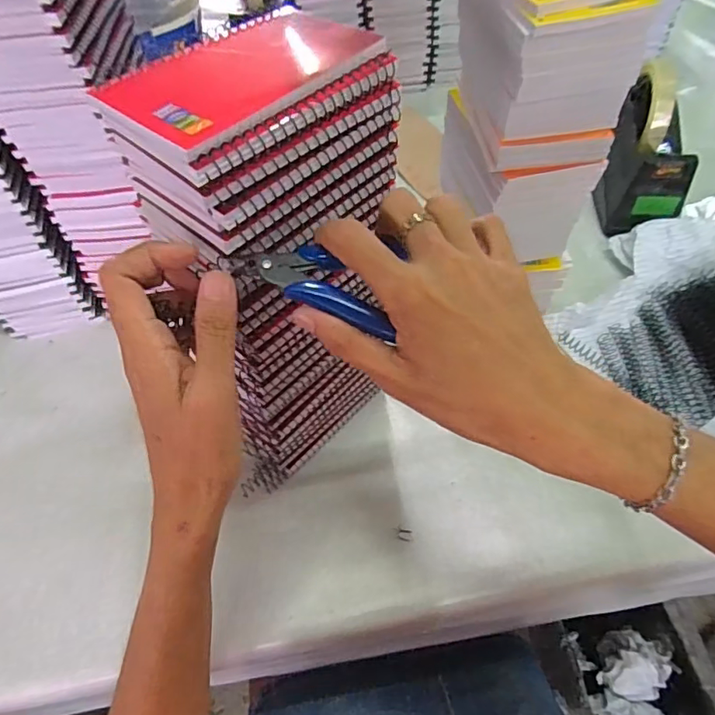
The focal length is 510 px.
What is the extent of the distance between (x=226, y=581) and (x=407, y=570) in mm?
142

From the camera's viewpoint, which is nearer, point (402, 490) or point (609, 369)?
point (402, 490)

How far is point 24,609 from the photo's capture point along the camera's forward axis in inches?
14.98

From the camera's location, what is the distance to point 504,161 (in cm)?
37.6

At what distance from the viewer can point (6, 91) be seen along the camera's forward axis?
40.4cm

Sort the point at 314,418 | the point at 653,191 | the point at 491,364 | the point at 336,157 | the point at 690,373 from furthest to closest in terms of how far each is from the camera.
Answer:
the point at 653,191 > the point at 690,373 > the point at 314,418 > the point at 336,157 > the point at 491,364

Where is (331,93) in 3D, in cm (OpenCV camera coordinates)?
(-1.2, -12.8, 26.6)

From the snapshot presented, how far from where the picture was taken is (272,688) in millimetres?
512

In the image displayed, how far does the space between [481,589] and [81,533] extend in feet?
1.078

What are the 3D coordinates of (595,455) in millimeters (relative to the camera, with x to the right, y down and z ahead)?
(104, 43, 217)

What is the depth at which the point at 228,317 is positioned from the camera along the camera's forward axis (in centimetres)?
25.5

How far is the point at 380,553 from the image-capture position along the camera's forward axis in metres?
0.393

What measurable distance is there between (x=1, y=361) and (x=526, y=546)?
21.14 inches

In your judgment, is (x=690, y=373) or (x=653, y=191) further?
(x=653, y=191)

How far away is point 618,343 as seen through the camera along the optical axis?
19.53 inches

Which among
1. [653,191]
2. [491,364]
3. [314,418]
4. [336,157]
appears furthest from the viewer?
[653,191]

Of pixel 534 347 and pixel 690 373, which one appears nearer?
pixel 534 347

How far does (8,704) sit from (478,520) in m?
0.368

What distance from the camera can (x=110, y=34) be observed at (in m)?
0.435

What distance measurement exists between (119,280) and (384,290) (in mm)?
125

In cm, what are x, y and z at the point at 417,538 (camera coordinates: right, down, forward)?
(4.8, 14.7, 39.7)

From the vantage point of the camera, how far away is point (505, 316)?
0.763 feet

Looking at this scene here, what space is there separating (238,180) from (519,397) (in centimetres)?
16.3
